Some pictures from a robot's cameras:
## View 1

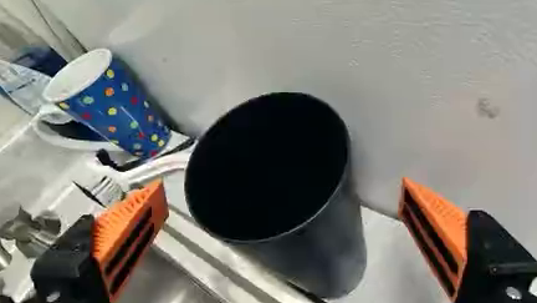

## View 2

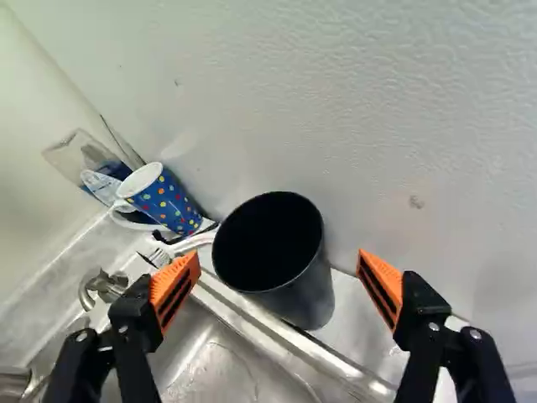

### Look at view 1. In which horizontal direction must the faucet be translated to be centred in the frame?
right

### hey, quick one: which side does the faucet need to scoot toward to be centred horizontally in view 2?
right

